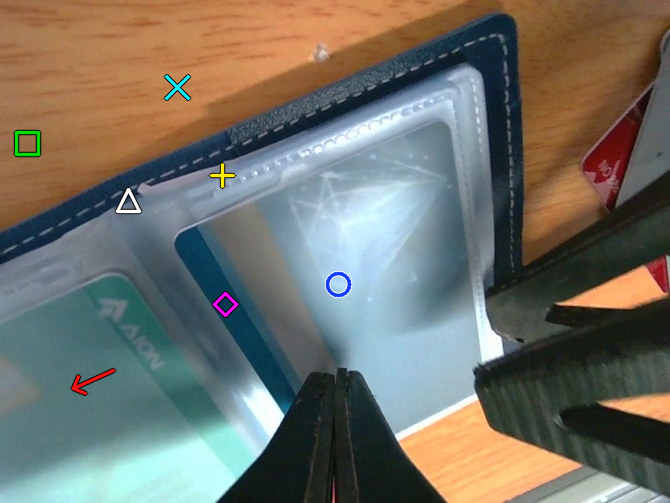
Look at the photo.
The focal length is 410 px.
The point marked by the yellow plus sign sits 2.7in from the camera.
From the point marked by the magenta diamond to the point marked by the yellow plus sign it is 1.0in.
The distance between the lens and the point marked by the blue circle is 3.5in.
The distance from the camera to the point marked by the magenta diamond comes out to 3.2in.
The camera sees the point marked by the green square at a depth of 2.5in.
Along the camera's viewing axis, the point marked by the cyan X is 2.7in out.
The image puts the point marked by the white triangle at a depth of 2.7in.
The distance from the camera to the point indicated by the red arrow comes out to 3.0in.
